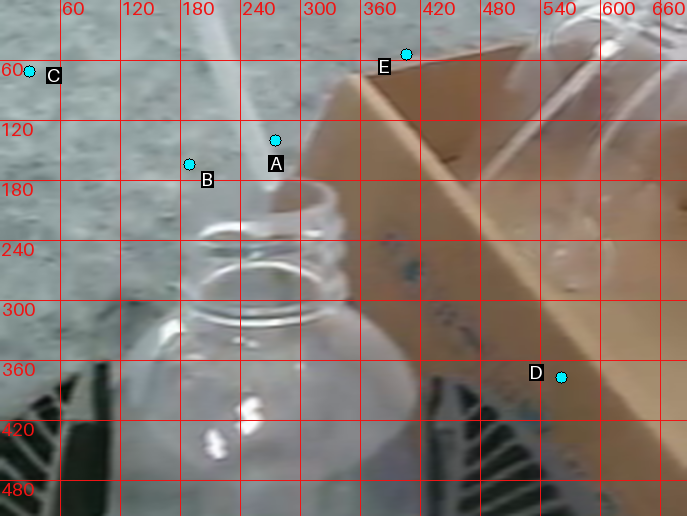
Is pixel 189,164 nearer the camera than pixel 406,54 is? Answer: yes
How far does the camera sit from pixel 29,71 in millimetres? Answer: roughly 274 mm
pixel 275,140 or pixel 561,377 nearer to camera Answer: pixel 561,377
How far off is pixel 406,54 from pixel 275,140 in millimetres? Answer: roughly 77 mm
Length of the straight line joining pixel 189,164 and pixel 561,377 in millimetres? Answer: roughly 117 mm
